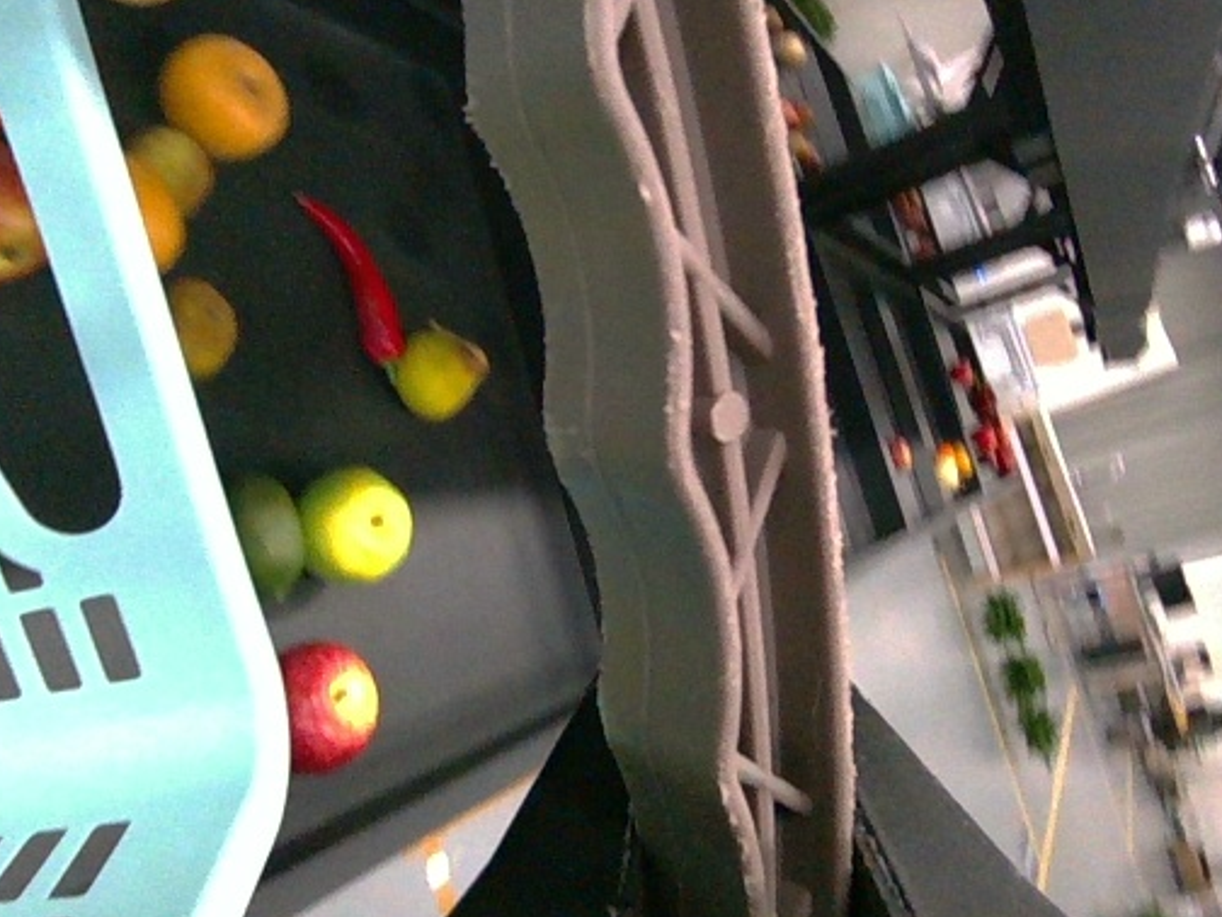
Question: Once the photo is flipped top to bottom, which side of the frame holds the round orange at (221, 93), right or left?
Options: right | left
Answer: left

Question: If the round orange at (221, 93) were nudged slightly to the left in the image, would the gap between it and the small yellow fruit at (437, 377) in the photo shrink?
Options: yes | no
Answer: no

